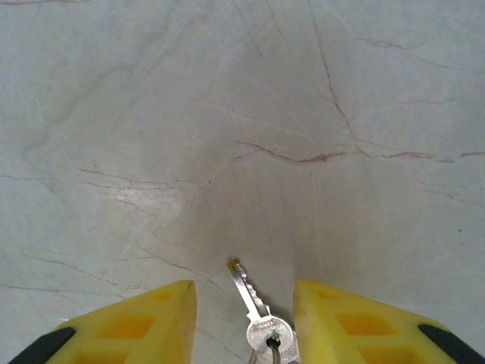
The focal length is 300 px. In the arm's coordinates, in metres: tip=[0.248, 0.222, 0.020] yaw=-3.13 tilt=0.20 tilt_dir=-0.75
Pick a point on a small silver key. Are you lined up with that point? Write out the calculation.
Small silver key: pixel (255, 307)
Going straight down, the gripper lands at: (247, 277)
Offset right in the picture ≈ 0.003 m
Offset up in the picture ≈ -0.011 m
Picture right, in the arm's axes = (cos(yaw), sin(yaw)) = (cos(-3.13), sin(-3.13)) = (-1.000, -0.012)
Picture up, in the arm's axes = (-sin(yaw), cos(yaw)) = (0.012, -1.000)
Move = offset right × picture right + offset up × picture up = 0.003 × (-1.000, -0.012) + (-0.011) × (0.012, -1.000) = (-0.003, 0.011) m
New position = tip + move = (0.248, 0.222) + (-0.003, 0.011) = (0.245, 0.233) m
Length of the move = √((-0.003)² + 0.011²) = 0.011 m
Lined up (within 0.02 m)? 0.011 < 0.02, so yes
